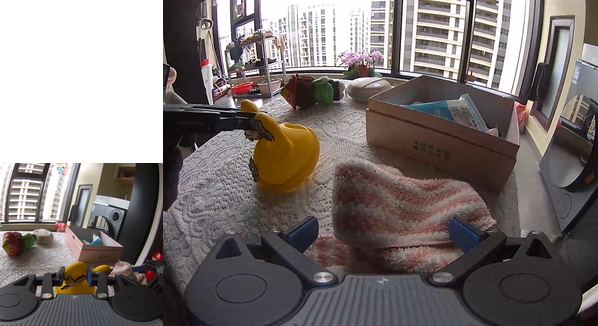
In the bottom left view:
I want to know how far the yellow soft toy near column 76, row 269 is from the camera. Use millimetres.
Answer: 117 mm
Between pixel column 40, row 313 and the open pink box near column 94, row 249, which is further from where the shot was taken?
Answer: The open pink box near column 94, row 249
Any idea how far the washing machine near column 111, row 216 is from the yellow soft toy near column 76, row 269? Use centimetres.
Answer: 119.9 cm
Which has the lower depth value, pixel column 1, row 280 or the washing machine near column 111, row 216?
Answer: Pixel column 1, row 280
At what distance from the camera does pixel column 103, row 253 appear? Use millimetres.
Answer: 332 mm
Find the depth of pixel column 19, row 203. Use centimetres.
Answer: 144.3 cm
